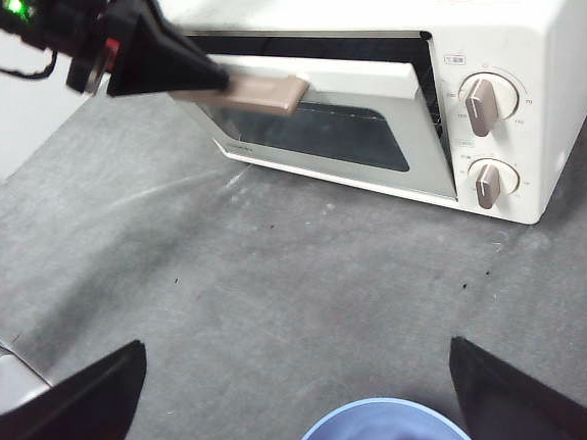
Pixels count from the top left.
**Question:** How far does the hand have to reach forward to get level with the blue bowl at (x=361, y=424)? [cm] Use a full sentence.
**Answer:** Projected onto the approach axis, the distance from the fingertips to the blue bowl comes to 15.0 centimetres.

**Question:** what correction lines the end effector up with the blue bowl? horizontal and vertical
[cm] Use a full sentence.
**Answer:** Getting the TCP in line with the blue bowl takes 4.5 centimetres right and 16.1 centimetres down.

